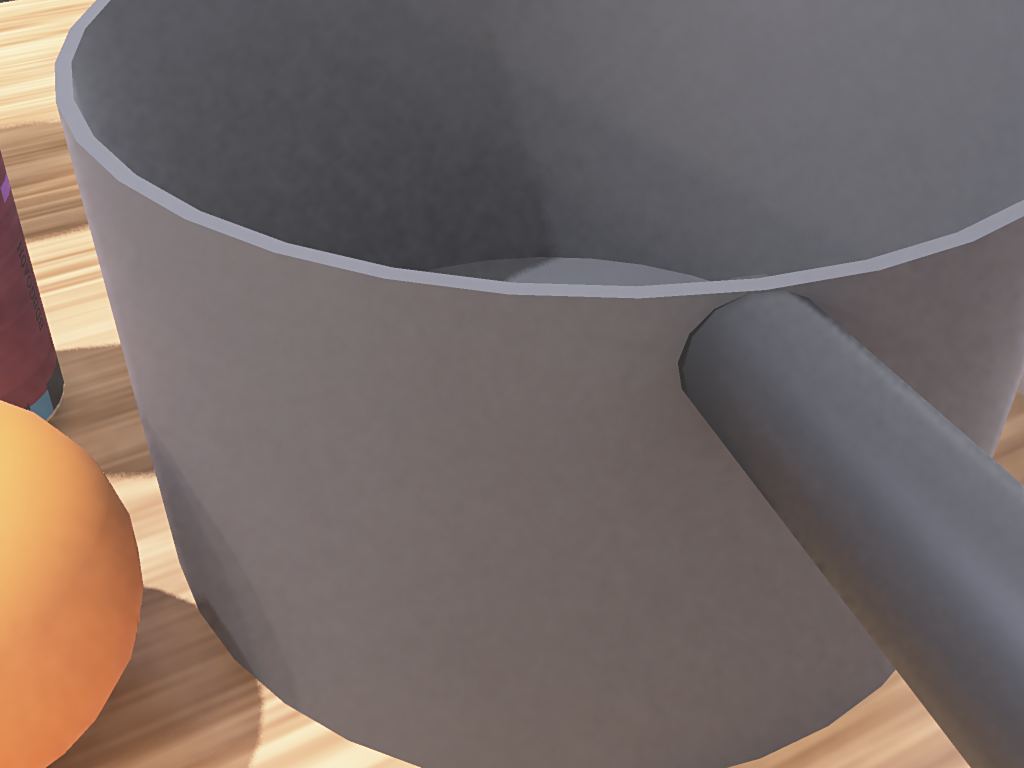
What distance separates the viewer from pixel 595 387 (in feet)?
0.562

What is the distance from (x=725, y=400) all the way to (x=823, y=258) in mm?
200

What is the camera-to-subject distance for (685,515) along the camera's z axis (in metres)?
0.189

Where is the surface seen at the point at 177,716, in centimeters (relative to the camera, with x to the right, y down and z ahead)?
(-6.8, 6.8, 24.6)

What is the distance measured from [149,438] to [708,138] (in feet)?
0.603

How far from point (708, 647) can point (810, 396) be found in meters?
0.084

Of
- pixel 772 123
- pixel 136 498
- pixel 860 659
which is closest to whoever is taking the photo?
pixel 860 659

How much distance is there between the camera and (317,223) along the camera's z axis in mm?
343

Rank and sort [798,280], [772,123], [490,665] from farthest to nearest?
[772,123]
[490,665]
[798,280]

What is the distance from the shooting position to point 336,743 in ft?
0.792

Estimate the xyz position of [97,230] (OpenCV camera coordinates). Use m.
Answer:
(-0.073, -0.027, 0.212)

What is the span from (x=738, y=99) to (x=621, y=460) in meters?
0.187

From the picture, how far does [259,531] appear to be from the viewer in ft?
0.708

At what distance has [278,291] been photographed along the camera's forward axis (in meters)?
0.175

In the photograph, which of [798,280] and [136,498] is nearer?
[798,280]

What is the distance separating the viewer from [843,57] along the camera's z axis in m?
0.311

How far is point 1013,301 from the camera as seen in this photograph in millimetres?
194

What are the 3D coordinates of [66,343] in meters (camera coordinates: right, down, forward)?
(-0.129, -0.012, 0.351)

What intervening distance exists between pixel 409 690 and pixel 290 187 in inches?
6.29

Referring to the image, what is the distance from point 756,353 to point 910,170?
0.572ft

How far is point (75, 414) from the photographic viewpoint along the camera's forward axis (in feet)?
1.065

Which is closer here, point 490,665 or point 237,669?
point 490,665
